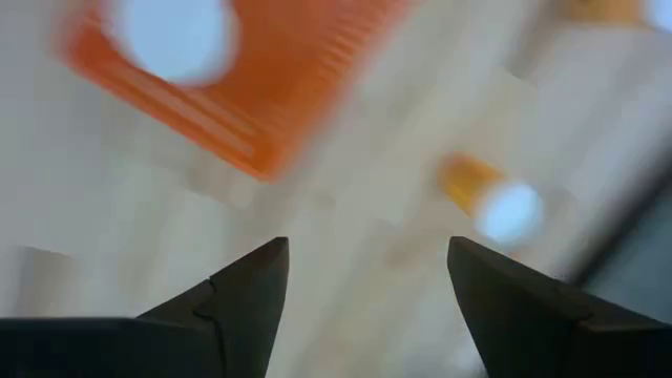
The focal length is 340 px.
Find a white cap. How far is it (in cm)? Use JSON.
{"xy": [509, 209], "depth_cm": 22.6}
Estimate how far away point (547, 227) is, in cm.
33.4
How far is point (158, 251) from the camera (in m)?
0.258
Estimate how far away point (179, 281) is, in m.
0.273
